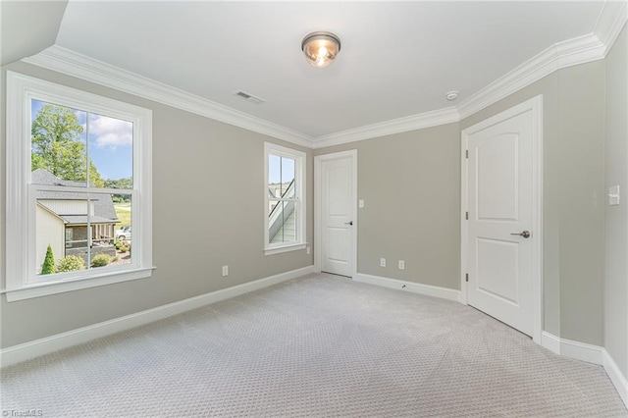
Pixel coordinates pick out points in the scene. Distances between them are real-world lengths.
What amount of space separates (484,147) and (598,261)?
1.44m

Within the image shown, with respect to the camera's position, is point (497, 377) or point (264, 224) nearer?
point (497, 377)

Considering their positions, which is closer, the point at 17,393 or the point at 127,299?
the point at 17,393

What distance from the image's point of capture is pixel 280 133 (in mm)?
4113

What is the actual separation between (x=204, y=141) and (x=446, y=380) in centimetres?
323

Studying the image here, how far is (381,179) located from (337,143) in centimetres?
102

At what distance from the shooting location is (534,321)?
7.55 ft

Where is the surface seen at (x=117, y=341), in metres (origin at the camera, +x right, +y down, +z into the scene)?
(-1.67, 1.13, 2.27)

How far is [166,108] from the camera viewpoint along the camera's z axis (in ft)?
9.28

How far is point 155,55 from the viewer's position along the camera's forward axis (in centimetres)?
218

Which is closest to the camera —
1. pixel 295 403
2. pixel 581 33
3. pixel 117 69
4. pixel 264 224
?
pixel 295 403

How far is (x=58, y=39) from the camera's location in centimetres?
198

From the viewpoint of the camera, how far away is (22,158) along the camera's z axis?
1989 millimetres

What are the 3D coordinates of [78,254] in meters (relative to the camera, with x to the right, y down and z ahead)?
(-2.03, 0.39, 2.31)

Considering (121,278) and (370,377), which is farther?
(121,278)

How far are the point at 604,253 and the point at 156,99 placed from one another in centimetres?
406

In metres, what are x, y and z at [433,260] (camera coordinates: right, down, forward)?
(1.58, 0.68, 3.53)

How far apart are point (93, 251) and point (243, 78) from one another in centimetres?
210

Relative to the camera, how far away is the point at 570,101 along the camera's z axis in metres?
2.05

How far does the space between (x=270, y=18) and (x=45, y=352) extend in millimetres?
2980

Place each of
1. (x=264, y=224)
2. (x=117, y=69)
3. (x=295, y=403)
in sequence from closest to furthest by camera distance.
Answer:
(x=295, y=403) → (x=117, y=69) → (x=264, y=224)

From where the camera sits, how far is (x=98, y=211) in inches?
95.3

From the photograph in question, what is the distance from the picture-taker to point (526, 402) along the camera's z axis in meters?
1.59
